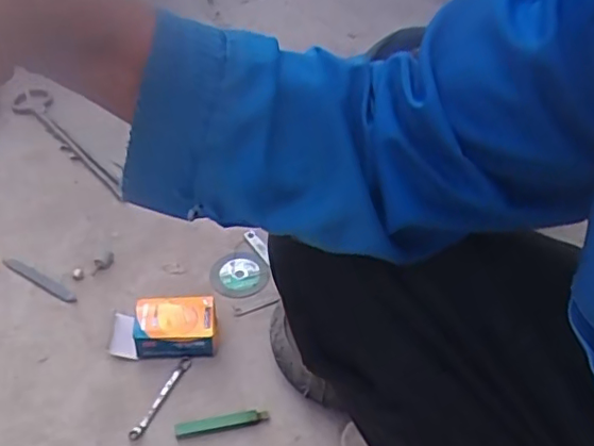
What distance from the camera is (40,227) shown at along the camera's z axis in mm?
1063

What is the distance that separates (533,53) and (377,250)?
0.489 feet

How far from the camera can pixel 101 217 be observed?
1.082m

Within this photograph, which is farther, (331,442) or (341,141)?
(331,442)

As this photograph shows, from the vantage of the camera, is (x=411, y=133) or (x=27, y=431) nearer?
(x=411, y=133)

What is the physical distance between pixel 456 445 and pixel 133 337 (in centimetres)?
50.5

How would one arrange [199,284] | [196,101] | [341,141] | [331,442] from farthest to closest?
[199,284] → [331,442] → [341,141] → [196,101]

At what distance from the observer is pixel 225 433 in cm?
78.1

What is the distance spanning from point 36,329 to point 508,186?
31.66 inches

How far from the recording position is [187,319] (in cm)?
85.4

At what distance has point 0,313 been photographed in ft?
3.070

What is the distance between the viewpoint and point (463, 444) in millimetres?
489

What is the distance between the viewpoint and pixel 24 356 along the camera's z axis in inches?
34.65

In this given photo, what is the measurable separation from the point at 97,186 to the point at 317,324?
81.0cm

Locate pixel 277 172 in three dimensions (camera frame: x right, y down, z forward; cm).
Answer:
(-1.1, -2.9, 34.4)

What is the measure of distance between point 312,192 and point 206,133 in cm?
7.3

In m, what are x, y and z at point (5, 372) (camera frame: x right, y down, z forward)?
(-0.420, 0.215, 0.857)

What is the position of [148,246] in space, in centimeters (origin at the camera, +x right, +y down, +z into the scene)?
(-25.7, 4.0, 102.6)

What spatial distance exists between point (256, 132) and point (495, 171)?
0.436 feet

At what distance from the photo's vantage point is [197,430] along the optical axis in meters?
0.782

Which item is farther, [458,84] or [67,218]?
[67,218]

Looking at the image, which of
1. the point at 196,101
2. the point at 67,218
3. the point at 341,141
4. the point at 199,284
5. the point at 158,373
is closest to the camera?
the point at 196,101

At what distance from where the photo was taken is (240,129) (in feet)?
1.060
